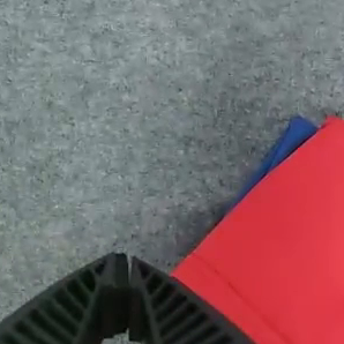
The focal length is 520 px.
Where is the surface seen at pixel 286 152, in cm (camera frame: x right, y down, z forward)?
(7.8, -1.3, 35.7)

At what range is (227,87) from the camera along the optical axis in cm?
37.8

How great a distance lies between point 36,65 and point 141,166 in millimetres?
98

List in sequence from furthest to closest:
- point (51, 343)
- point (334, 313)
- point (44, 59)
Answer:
point (44, 59) → point (334, 313) → point (51, 343)

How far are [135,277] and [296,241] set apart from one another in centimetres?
21.3

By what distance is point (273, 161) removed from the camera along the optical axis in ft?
1.169

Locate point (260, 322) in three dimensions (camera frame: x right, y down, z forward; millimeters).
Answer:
(50, 86, 296)

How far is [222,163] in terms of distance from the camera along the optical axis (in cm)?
36.2

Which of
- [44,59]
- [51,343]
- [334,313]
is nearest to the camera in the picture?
[51,343]

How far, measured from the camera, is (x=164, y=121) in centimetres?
36.0

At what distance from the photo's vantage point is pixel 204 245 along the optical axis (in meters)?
0.304

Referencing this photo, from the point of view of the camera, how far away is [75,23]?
363 mm

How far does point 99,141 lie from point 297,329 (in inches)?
6.73

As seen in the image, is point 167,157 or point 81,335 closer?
point 81,335

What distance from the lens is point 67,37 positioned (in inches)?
14.14

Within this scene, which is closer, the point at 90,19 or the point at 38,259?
the point at 38,259

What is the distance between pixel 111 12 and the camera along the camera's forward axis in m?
0.371

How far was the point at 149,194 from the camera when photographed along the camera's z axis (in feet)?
1.131

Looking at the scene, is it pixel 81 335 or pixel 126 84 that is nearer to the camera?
pixel 81 335

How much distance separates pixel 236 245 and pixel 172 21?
173 mm

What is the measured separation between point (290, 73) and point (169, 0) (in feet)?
0.342

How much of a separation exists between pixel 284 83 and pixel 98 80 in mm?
137

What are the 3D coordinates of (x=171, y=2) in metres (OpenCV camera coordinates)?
(0.000, -0.123, 0.383)
